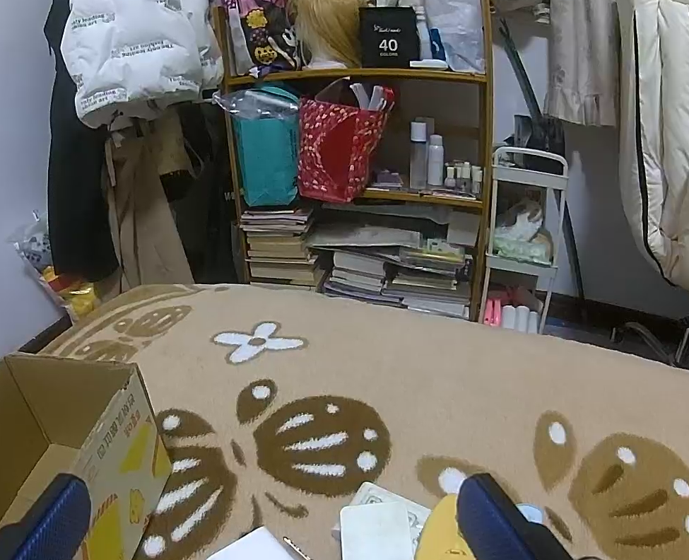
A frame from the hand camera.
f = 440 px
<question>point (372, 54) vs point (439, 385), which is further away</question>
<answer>point (372, 54)</answer>
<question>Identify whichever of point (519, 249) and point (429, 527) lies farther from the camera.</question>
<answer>point (519, 249)</answer>
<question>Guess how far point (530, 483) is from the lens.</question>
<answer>around 31.6 cm</answer>
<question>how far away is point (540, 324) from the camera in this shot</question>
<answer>around 112.3 cm</answer>
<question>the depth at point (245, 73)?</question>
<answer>around 107.0 cm</answer>
